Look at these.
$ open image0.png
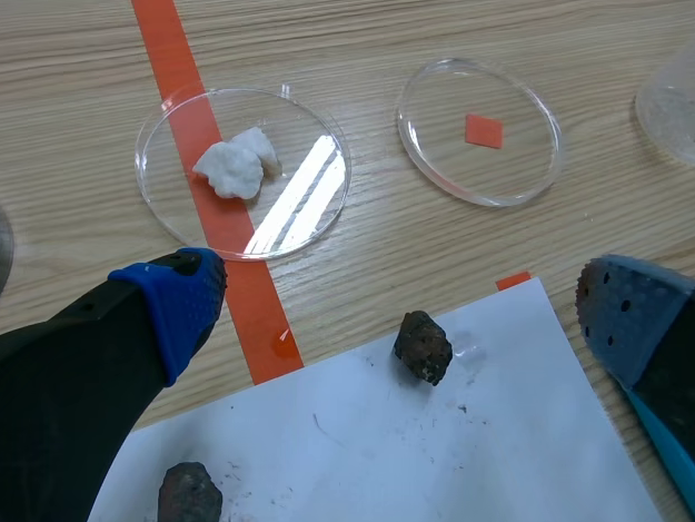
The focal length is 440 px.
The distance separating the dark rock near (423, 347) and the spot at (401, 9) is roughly 21.1 centimeters.
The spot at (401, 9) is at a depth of 26.5 centimeters.
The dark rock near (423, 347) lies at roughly 16.5 centimeters from the camera.
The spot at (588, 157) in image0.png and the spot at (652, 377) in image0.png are 20.3 centimeters apart.
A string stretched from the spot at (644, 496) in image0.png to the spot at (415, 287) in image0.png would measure 12.9 centimeters.
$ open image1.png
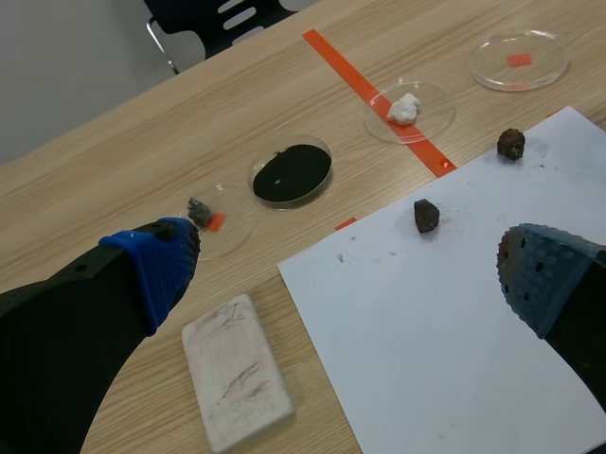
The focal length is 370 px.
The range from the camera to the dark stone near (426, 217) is 29.8 centimeters.
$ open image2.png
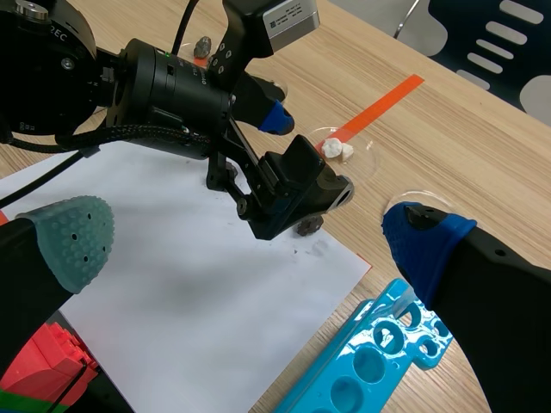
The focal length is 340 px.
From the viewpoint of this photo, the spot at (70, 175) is 32.7 centimeters away.
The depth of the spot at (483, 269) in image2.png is 7.8 centimeters.
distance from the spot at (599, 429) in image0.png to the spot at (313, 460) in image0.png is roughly 12.5 centimeters
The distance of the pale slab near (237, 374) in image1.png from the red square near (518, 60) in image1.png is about 41.2 centimeters.
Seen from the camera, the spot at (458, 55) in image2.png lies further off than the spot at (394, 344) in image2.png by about 84.7 centimeters.
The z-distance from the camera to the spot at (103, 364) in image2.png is 24.2 centimeters.
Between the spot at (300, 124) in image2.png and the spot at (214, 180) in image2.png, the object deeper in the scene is the spot at (300, 124) in image2.png.
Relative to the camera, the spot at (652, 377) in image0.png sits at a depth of 8.3 centimeters.
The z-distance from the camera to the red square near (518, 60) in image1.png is 38.7 centimeters.
